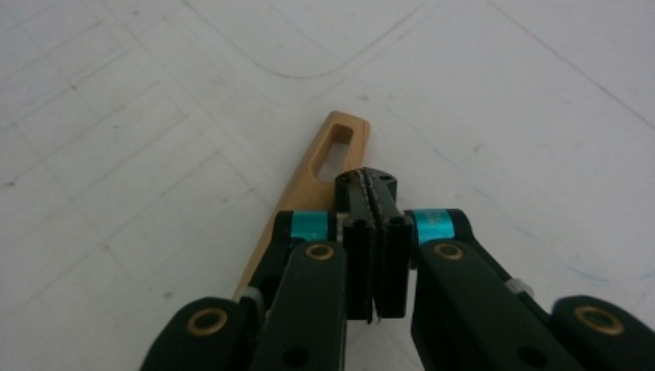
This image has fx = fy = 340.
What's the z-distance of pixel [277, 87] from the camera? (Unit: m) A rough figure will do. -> 0.13
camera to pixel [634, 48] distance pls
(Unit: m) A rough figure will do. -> 0.14
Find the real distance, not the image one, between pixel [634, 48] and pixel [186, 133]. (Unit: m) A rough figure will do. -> 0.19
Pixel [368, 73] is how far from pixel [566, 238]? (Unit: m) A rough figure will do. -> 0.09
